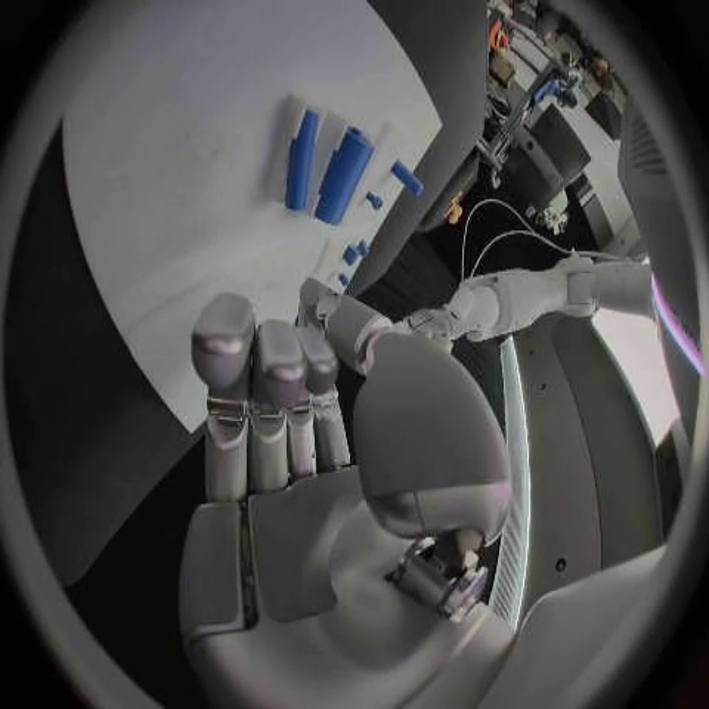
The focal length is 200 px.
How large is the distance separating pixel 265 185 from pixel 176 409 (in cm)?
20.3

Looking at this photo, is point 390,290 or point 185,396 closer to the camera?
point 185,396

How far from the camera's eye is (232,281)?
144 millimetres

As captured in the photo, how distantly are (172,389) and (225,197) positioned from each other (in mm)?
152

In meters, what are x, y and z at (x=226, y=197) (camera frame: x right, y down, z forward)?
(-0.072, -0.074, 0.091)

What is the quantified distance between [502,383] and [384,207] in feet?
8.27

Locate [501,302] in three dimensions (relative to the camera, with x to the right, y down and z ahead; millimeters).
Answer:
(313, -83, 330)

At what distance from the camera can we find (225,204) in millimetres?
93

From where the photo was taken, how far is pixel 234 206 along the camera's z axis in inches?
3.91

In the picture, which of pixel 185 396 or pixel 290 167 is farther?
pixel 185 396

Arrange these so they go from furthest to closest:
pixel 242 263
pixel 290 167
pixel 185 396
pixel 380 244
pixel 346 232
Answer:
1. pixel 380 244
2. pixel 346 232
3. pixel 185 396
4. pixel 242 263
5. pixel 290 167

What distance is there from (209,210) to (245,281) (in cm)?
7.5

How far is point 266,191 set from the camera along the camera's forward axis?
0.11 m

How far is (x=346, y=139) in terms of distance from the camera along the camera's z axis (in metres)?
0.10

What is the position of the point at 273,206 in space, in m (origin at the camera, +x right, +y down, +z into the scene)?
(-0.055, -0.088, 0.126)

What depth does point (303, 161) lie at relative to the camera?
0.318ft

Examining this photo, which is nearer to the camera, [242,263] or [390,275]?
[242,263]

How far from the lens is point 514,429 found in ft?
4.88

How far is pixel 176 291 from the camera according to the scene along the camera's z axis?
0.326 ft

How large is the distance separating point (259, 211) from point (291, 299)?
144 mm

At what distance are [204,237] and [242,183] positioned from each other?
0.115ft

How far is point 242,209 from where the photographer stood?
0.349ft

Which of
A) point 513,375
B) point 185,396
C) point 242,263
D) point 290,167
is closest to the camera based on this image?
point 290,167
